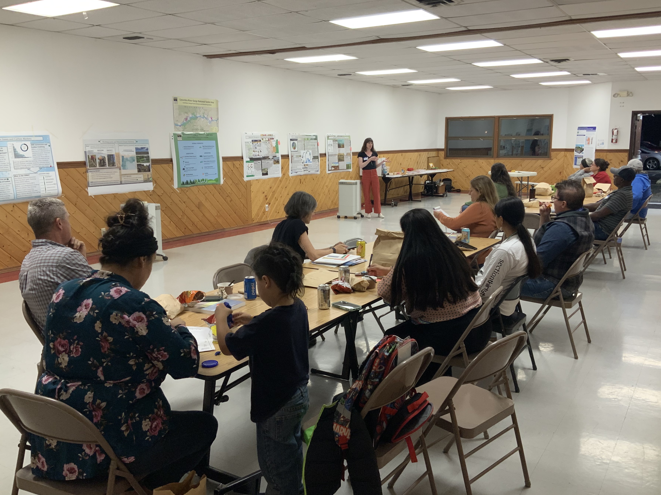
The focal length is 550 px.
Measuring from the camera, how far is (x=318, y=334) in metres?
3.09

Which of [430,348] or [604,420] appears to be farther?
[604,420]

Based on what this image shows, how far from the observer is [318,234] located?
9458 millimetres

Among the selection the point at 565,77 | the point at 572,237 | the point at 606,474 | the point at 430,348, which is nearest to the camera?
the point at 430,348

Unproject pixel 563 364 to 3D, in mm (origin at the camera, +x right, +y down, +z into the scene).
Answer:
(1745, 874, 4104)

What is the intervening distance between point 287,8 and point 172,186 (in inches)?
158

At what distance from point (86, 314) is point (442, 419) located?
1543 mm

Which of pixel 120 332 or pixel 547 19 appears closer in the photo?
pixel 120 332

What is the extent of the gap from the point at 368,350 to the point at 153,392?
8.96 feet

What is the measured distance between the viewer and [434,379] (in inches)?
113

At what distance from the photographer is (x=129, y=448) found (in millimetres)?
1920

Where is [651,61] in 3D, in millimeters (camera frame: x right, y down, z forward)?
(5696, -3295, 9682)

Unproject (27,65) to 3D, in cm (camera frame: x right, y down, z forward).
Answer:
(-367, -221, 675)

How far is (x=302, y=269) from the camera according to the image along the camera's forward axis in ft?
7.31

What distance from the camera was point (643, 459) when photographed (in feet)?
9.42

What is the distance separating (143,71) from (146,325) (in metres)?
7.15

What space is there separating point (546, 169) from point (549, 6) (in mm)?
9991

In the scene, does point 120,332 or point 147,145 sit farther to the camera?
point 147,145

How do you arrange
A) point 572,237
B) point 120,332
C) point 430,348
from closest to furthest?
point 120,332, point 430,348, point 572,237

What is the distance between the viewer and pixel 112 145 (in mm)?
7811

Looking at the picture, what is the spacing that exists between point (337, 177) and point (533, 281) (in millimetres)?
8499

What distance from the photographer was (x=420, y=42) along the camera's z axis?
7606mm

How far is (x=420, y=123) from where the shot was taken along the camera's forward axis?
15629mm
